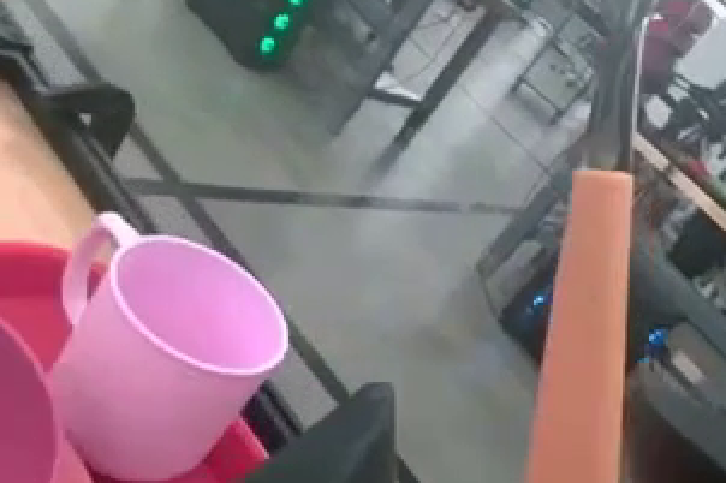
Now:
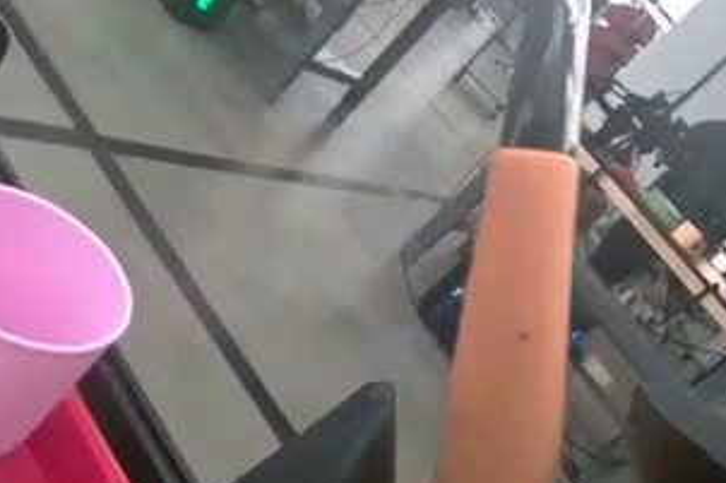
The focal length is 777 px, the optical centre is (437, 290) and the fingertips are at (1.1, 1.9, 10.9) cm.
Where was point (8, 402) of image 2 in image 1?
[194, 423]
